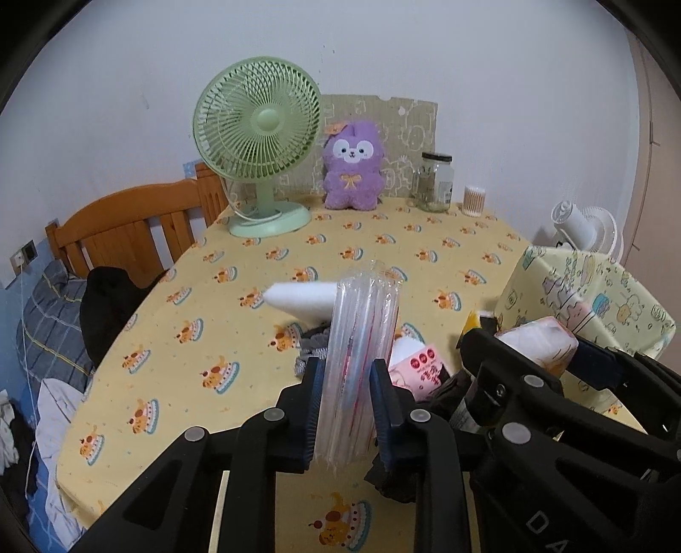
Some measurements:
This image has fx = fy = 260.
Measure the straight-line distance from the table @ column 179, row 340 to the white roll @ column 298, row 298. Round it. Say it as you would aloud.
seventeen centimetres

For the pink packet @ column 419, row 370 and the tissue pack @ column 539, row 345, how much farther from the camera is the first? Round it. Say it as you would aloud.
ten centimetres

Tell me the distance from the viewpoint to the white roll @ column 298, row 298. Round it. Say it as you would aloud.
nineteen centimetres

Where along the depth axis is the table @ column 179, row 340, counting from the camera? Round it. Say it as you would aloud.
twenty-five centimetres

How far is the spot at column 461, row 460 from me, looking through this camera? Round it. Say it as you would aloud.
six centimetres

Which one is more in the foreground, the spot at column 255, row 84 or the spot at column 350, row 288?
the spot at column 350, row 288

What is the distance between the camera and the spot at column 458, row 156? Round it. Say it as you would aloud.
sixty centimetres

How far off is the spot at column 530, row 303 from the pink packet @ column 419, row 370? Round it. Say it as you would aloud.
twelve centimetres

